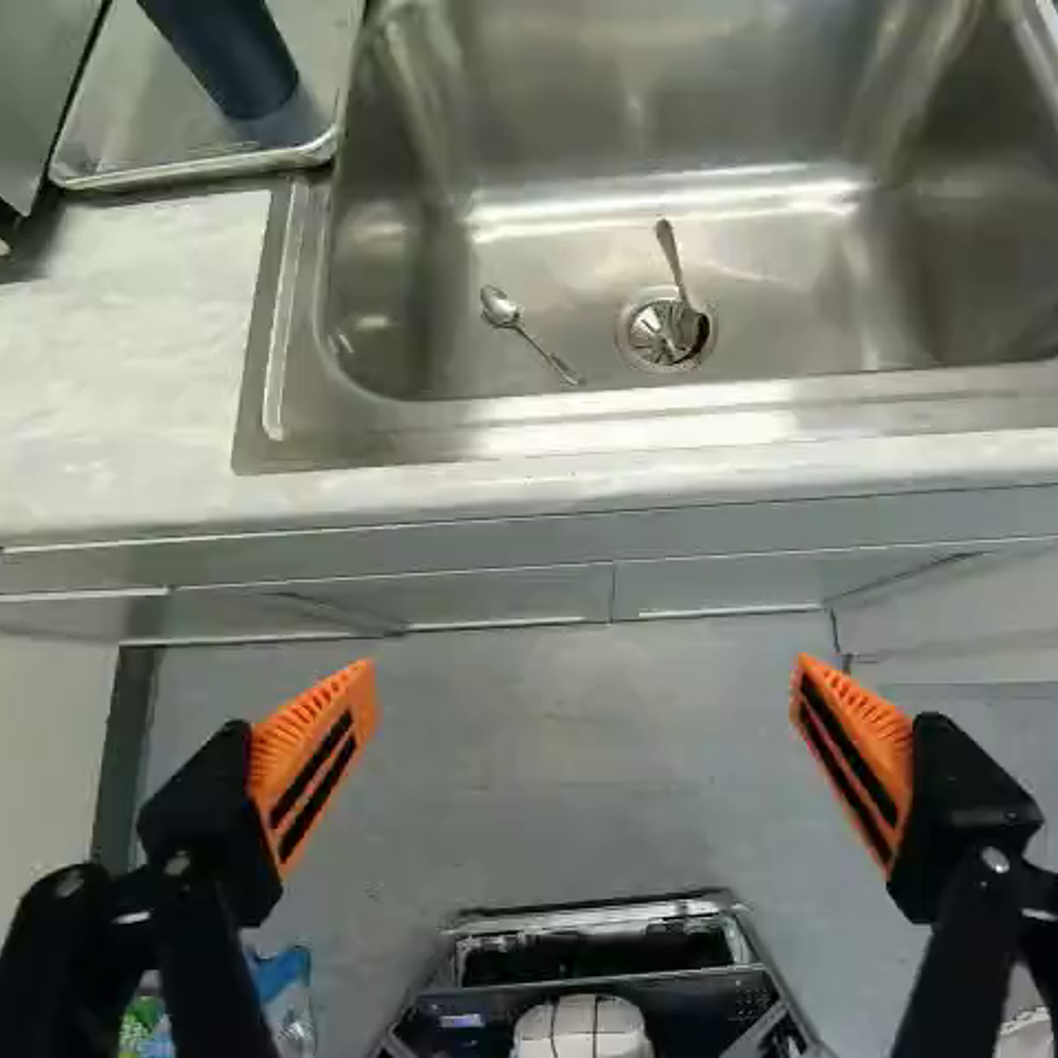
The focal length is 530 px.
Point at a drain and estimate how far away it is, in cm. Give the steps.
Pixel: (660, 340)
Opposite edges: (616, 329), (715, 329)
Span in pixels = 715 - 616 = 99 px
Actual span ≈ 11.0 cm
Depth = focal length · actual span / span in pixels = 530 · 11.0 / 99 = 58.9 cm
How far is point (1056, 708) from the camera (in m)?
1.070
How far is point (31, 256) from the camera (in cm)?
39.8
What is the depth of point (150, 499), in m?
0.344
